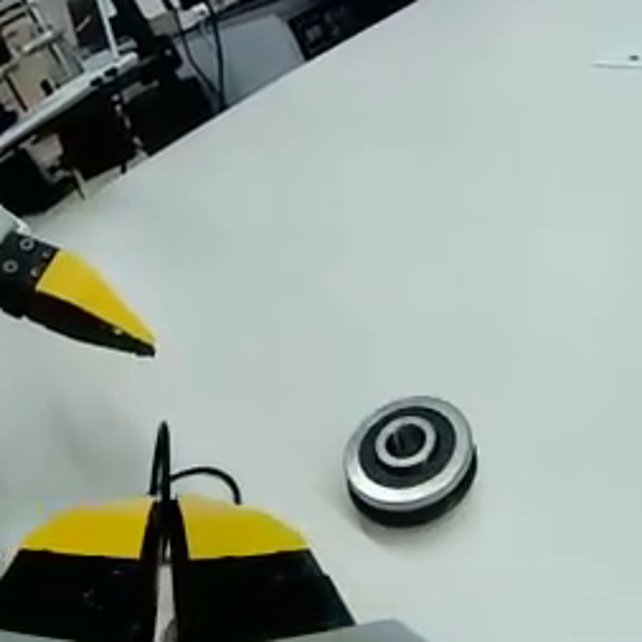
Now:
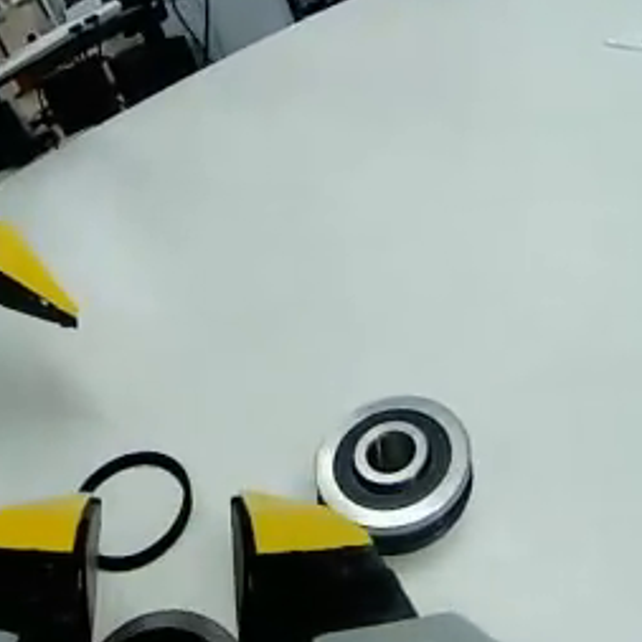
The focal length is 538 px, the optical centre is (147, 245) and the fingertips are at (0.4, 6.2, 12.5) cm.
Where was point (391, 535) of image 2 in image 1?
[406, 509]
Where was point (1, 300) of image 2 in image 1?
[70, 333]
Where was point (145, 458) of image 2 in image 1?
[199, 471]
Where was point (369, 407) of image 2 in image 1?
[387, 406]
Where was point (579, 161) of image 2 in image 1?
[568, 180]
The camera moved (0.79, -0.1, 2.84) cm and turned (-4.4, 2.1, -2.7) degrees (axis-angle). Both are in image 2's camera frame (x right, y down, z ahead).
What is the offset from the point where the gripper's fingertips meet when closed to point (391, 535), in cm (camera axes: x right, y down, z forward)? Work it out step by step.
Same point in image 1: (406, 509)
Lens distortion: noticeable, but triangulation still works here
Corrected for the turn = (406, 509) rotated by (4.4, -2.1, 2.7) degrees = (363, 467)
Disparity in y = 467 − 535 = -68 px
Pixels from centre = 467 − 245 = 222 px
Depth = (focal length × move down − pixels from centre × move ahead) ÷ disparity = (538 × (-0.1) − 222 × 2.84) ÷ (-68) = (-53.8 − 630.48) ÷ (-68) = -684.28 ÷ (-68) = 10.1 cm
Right of the camera ≈ 5.6 cm
Down from the camera ≈ 6.6 cm
Offset = (right, down, depth) − fingertips = (5.6, 6.6, 10.1) − (0.4, 6.2, 12.5) = (5.2, 0.4, -2.4) cm
Is that point where the fingertips would close? no
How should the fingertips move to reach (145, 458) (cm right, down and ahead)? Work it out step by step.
Same point in image 1: (199, 471)
Lens distortion: too large to triangulate
Estimated depth ≈ 17.7 cm
Right of the camera ≈ -0.1 cm
Down from the camera ≈ 7.4 cm
Offset = (right, down, depth) − fingertips = (-0.1, 7.4, 17.7) − (0.4, 6.2, 12.5) = (-0.5, 1.2, 5.2) cm
Is that point where the fingertips would close? no
